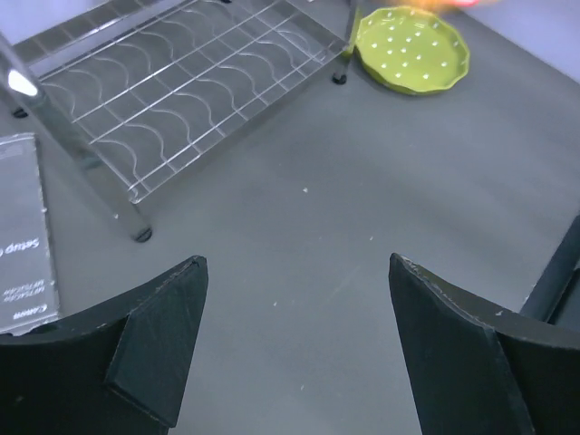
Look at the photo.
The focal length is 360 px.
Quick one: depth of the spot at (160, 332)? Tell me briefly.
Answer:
Looks like 10.0 cm.
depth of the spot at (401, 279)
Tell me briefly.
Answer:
13.0 cm, roughly.
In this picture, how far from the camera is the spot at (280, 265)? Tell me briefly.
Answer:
42.8 cm from the camera.
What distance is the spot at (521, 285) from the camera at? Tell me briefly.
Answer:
Estimated at 44.9 cm.
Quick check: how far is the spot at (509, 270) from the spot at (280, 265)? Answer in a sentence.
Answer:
It's about 29.8 cm.
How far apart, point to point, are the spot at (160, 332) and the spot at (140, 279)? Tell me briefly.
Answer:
Straight line: 33.7 cm.
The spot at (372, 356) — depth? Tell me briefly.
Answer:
Approximately 39.5 cm.
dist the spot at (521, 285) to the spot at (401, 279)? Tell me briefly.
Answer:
Looks like 41.1 cm.
